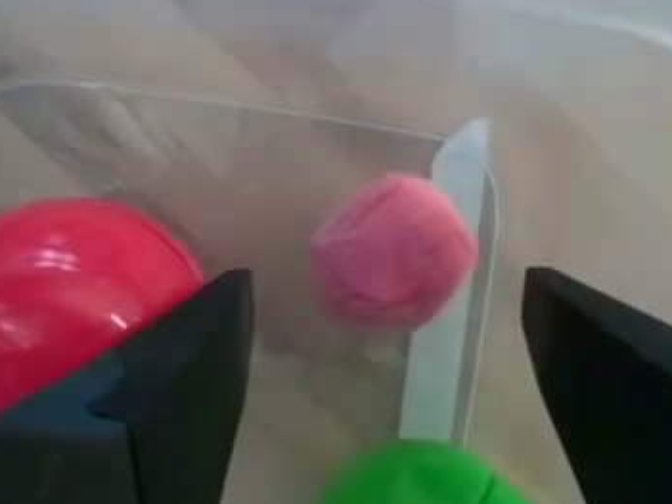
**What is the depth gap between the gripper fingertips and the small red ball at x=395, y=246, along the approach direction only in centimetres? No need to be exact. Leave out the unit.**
1

